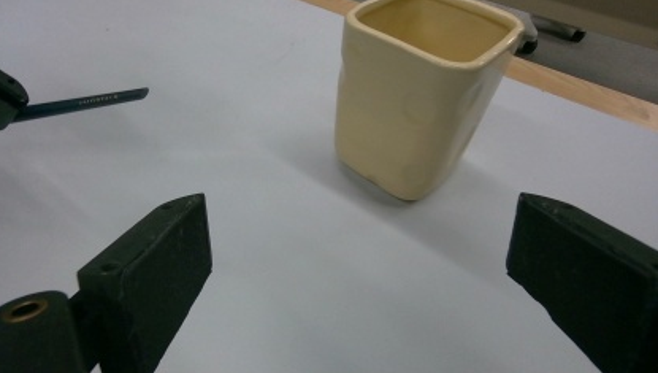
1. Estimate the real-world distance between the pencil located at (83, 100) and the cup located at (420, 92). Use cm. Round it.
They're about 17 cm apart.
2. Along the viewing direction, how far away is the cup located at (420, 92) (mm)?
It's roughly 174 mm from the lens.
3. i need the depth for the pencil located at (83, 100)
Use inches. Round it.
Approximately 7 in.
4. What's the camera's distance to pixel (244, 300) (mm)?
It's about 192 mm away.
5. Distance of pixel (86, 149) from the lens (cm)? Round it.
Its depth is about 26 cm.
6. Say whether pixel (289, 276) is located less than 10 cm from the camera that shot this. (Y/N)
N.
